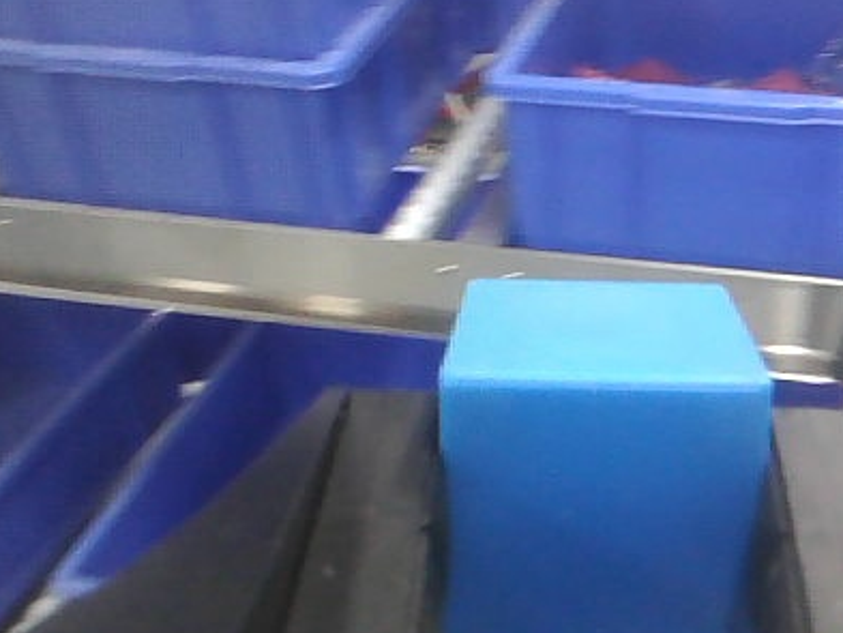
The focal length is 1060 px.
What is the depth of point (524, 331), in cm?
11.2
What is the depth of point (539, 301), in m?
0.120
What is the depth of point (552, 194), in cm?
81.0
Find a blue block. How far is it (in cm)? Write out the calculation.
Location: (608, 404)
Edge pixels: (447, 474), (764, 474)
Size in the image = 764 - 447 = 317 px
True size ≈ 3.2 cm
Distance = focal length · true size / size in the image = 1060 · 3.2 / 317 = 10.7 cm
